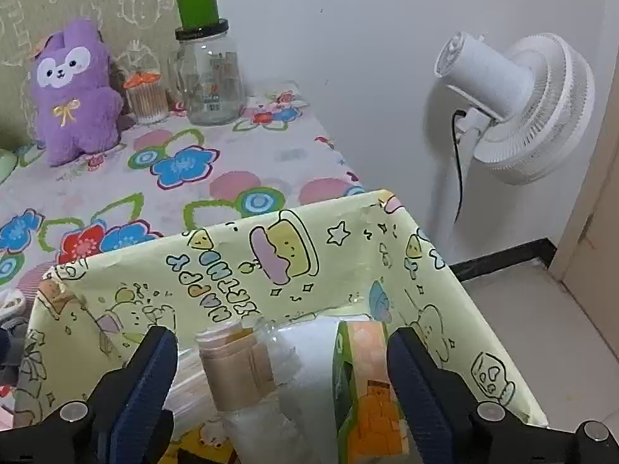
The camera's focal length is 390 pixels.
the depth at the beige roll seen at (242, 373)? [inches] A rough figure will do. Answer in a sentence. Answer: Relative to the camera, the beige roll seen at (242, 373) sits at a depth of 6 inches.
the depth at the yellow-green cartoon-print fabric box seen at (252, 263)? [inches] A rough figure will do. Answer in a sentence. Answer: Relative to the camera, the yellow-green cartoon-print fabric box seen at (252, 263) sits at a depth of 8 inches.
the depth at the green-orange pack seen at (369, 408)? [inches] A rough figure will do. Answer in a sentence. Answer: Relative to the camera, the green-orange pack seen at (369, 408) sits at a depth of 6 inches.
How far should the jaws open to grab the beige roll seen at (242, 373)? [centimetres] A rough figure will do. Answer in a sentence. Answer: The real-world width of the beige roll seen at (242, 373) is close to 3 centimetres.
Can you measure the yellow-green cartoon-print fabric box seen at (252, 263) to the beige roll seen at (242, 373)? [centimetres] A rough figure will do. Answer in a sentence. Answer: A straight line from the yellow-green cartoon-print fabric box seen at (252, 263) to the beige roll seen at (242, 373) would be 6 centimetres long.
